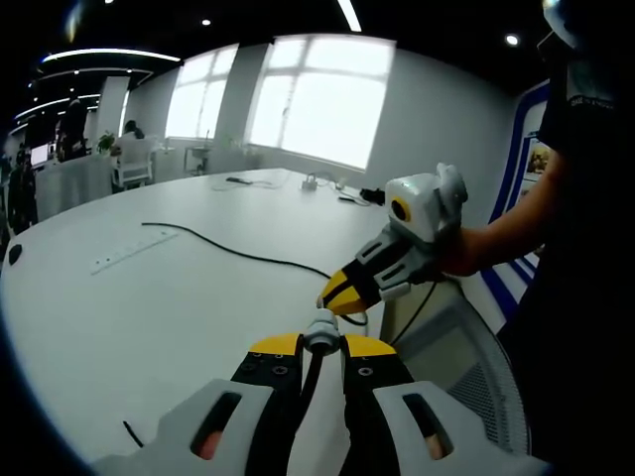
camera range to the point at x=315, y=183 (feet):
4.8
depth at the point at x=497, y=282 (feet):
4.5
camera depth of the point at x=433, y=96 (feet):
5.6
the point at x=397, y=107 z-depth (feet):
6.3
the point at x=300, y=300 distance from viewpoint (feet):
1.3
